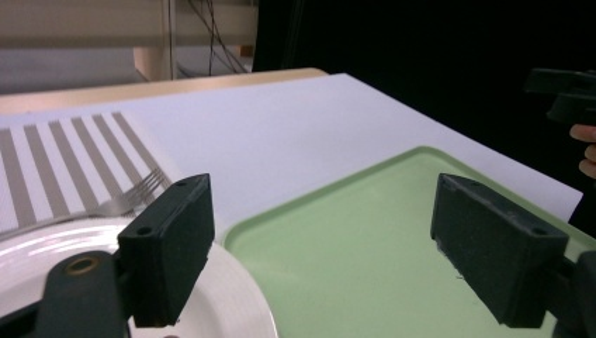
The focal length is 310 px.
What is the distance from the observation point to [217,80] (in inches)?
23.84

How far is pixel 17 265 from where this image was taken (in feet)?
0.622

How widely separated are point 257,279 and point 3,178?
0.257 metres

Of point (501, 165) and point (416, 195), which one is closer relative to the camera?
point (416, 195)

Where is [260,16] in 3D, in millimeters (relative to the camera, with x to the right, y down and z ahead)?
(-181, -739, 1469)

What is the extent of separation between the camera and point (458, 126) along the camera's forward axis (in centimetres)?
100.6

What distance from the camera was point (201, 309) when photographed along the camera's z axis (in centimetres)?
20.0

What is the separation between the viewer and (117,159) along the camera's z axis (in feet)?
1.096

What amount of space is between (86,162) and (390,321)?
1.093 ft

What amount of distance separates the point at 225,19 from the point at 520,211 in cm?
191.3

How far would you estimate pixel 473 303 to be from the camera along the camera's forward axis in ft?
0.880

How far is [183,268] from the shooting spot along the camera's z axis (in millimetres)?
75

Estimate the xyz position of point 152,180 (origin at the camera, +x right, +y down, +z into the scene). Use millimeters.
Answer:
(-153, 12, 320)

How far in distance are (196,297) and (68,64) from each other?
1966 mm

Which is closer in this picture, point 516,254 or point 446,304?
point 516,254

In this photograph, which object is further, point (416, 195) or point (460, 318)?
point (416, 195)

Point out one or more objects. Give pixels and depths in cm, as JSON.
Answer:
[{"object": "plate", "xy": [44, 259], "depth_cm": 19.7}]

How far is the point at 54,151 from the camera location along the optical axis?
1.063 feet
